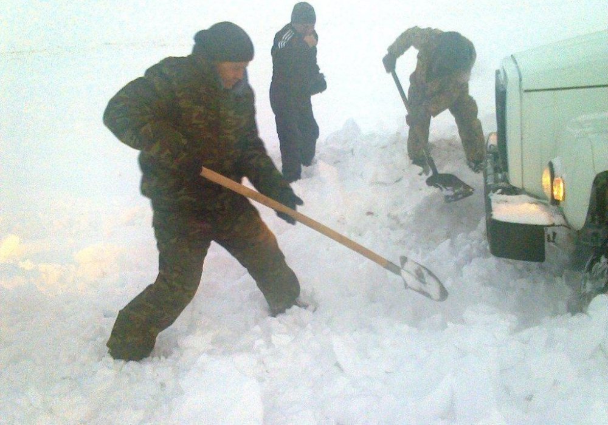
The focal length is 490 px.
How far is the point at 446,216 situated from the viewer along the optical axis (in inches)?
166

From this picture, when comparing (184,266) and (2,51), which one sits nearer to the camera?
(184,266)

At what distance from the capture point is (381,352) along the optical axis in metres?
2.53

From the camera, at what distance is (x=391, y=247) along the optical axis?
3.93 metres

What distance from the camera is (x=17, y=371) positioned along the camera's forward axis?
2.70m

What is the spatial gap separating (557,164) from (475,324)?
38.6 inches

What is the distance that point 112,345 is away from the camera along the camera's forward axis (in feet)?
8.76

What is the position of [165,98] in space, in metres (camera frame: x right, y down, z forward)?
(-0.68, -0.56, 2.40)

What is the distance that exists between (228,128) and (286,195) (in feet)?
1.78

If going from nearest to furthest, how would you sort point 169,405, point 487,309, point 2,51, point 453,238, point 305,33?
1. point 169,405
2. point 487,309
3. point 453,238
4. point 305,33
5. point 2,51

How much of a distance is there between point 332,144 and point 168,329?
11.1ft

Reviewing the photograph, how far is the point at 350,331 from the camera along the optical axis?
2814mm

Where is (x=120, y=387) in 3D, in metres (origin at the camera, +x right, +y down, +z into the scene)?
(-0.93, 0.89, 2.47)

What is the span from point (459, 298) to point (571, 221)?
2.88 feet

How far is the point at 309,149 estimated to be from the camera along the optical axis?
5.35 metres

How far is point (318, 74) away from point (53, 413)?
3902 mm

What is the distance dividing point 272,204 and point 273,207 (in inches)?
1.0

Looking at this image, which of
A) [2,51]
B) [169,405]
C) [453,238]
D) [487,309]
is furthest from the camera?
[2,51]

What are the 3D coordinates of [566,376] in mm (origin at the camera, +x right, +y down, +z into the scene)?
(1093, 683, 2031)

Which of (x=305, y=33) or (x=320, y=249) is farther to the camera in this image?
(x=305, y=33)

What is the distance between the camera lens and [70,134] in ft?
24.8

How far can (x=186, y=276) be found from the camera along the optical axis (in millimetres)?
2664
